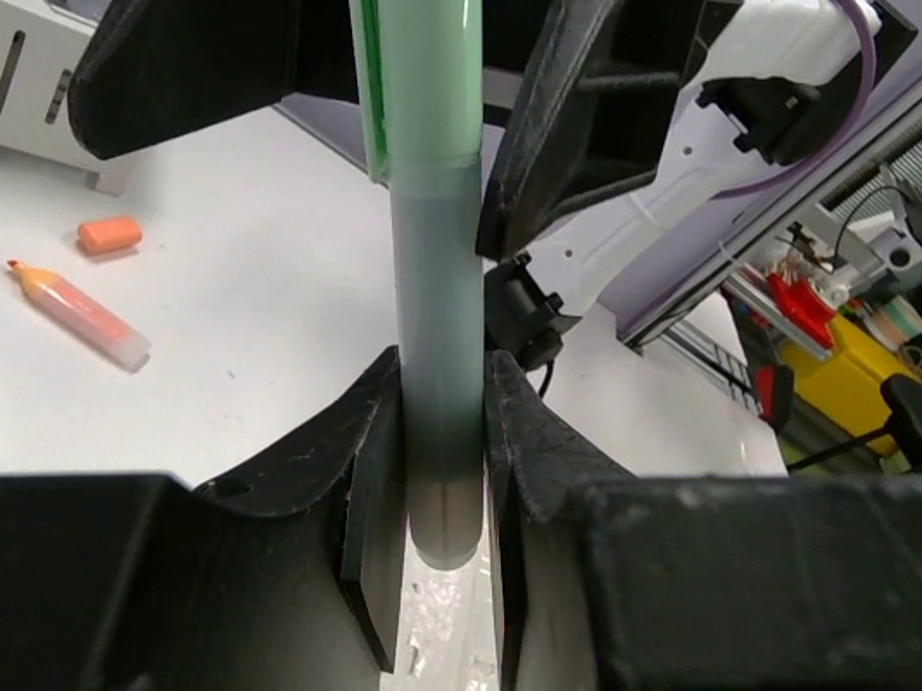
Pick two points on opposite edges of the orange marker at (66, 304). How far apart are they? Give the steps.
Actual size ≈ 10.7 cm
Edges: (7, 263), (146, 360)
Apparent size = sqrt((146 - 7)^2 + (360 - 263)^2) = 169 px
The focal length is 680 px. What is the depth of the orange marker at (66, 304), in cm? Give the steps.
Depth = focal length * actual size / apparent size = 680 * 10.7 / 169 = 43.1 cm
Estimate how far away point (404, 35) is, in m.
0.088
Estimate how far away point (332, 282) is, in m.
0.638
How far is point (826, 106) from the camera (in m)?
0.449
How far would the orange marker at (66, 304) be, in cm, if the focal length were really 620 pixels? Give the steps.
Depth = focal length * actual size / apparent size = 620 * 10.7 / 169 = 39.3 cm
